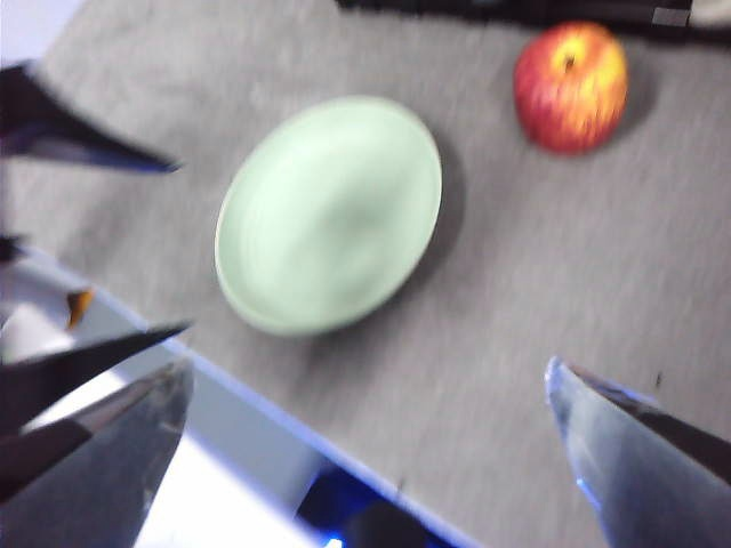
From the lens, the apple near 570,85 is about 31 cm away.
From the viewpoint of this photo, the plate near 330,212 is 43 cm away.
Looking at the surface at 106,430 and the surface at 250,137, the camera sits closer to the surface at 106,430.
The surface at 371,452 has a depth from the camera of 34 cm.
The scene depth at the surface at 604,486 is 11 cm.
Along the camera's viewing axis, the surface at 47,473 is 8 cm out.
